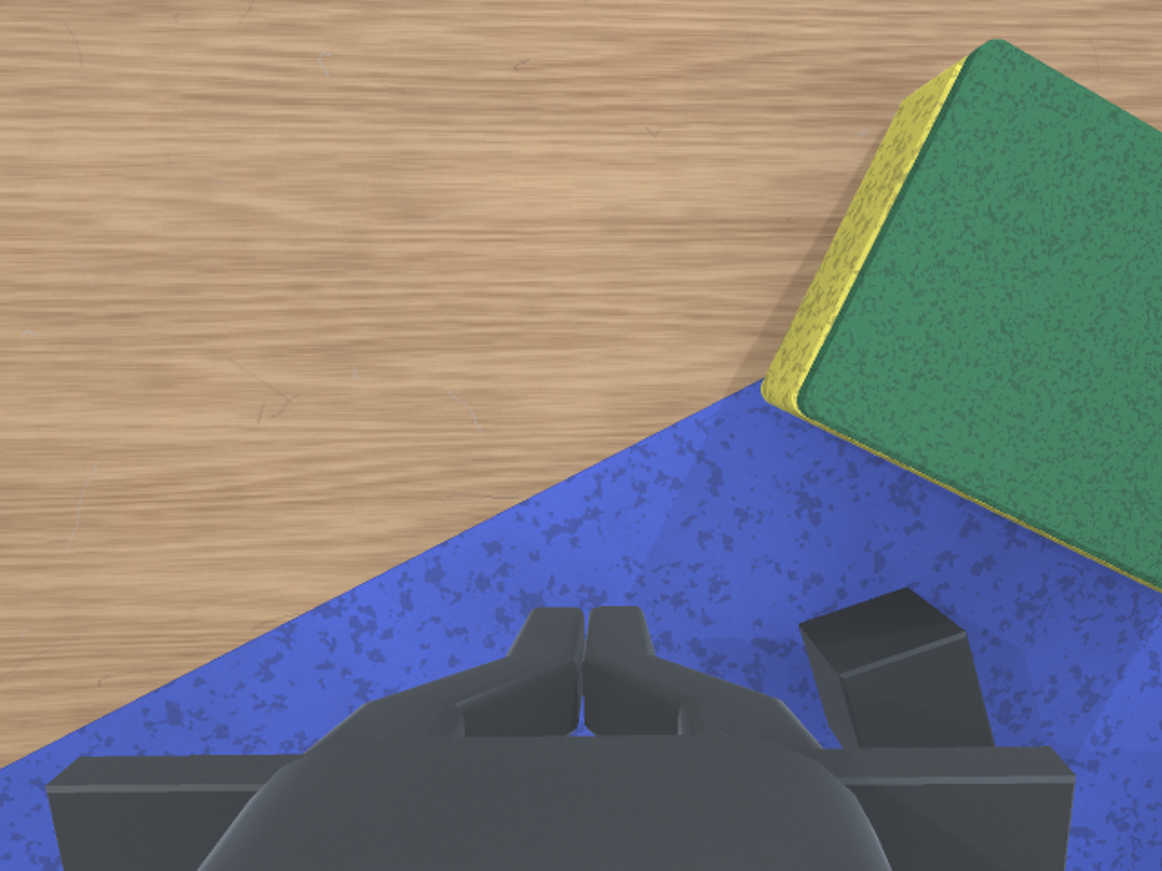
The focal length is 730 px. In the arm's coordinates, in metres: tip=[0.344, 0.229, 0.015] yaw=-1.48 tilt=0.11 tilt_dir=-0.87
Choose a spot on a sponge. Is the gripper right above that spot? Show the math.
Sponge: at (1102, 342)
Spot straight below the gripper: (583, 577)
Error right in the image ≈ 0.094 m
Error up in the image ≈ 0.052 m
Image right, in the arm's axes = (cos(yaw), sin(yaw)) = (cos(-1.48), sin(-1.48)) = (0.091, -0.996)
Image up, in the arm's axes = (-sin(yaw), cos(yaw)) = (0.996, 0.091)
Move = error right × image right + error up × image up = 0.094 × (0.091, -0.996) + 0.052 × (0.996, 0.091) = (0.060, -0.089) m
Target = tip + move = (0.344, 0.229) + (0.060, -0.089) = (0.404, 0.140) m
Distance to move = √(0.060² + (-0.089)²) = 0.107 m
Lined up (within 0.02 m)? 0.107 ≥ 0.02, so no
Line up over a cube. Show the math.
Cube: at (897, 675)
Spot straight below the gripper: (583, 577)
Error right in the image ≈ 0.061 m
Error up in the image ≈ -0.014 m
Image right, in the arm's axes = (cos(yaw), sin(yaw)) = (cos(-1.48), sin(-1.48)) = (0.091, -0.996)
Image up, in the arm's axes = (-sin(yaw), cos(yaw)) = (0.996, 0.091)
Move = error right × image right + error up × image up = 0.061 × (0.091, -0.996) + (-0.014) × (0.996, 0.091) = (-0.008, -0.062) m
Target = tip + move = (0.344, 0.229) + (-0.008, -0.062) = (0.336, 0.167) m
Distance to move = √((-0.008)² + (-0.062)²) = 0.063 m
Already lined up (within 0.02 m)? 0.063 ≥ 0.02, so no
